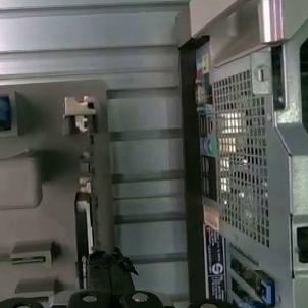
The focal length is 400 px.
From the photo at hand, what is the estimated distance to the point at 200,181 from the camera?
0.380 metres

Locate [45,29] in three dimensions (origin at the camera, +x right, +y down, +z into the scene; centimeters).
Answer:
(-10.1, -11.7, 36.1)

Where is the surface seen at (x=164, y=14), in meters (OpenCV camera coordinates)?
(0.010, -0.131, 0.382)

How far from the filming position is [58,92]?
0.361m

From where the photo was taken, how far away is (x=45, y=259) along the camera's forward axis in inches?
13.54

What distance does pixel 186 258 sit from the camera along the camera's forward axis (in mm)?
396

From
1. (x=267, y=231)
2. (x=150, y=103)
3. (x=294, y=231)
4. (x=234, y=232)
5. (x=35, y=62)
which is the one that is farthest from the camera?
(x=150, y=103)

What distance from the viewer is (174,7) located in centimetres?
38.3

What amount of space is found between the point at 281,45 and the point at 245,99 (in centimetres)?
4.6

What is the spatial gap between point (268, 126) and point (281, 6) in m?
0.067

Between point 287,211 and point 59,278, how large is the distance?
0.737 ft

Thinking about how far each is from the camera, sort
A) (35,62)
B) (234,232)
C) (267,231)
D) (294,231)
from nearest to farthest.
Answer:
(294,231) < (267,231) < (234,232) < (35,62)

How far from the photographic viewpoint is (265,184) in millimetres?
258

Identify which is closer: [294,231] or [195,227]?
[294,231]

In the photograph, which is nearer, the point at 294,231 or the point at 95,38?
the point at 294,231

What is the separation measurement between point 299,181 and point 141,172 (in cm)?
18.1

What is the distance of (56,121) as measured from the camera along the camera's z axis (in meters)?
0.362

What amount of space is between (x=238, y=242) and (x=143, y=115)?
5.71 inches

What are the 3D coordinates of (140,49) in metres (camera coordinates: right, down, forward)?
(-0.013, -0.099, 0.379)

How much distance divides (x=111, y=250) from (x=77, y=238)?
0.270ft

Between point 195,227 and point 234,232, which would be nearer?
point 234,232

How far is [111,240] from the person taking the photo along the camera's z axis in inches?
14.92

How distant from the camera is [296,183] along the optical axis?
230mm
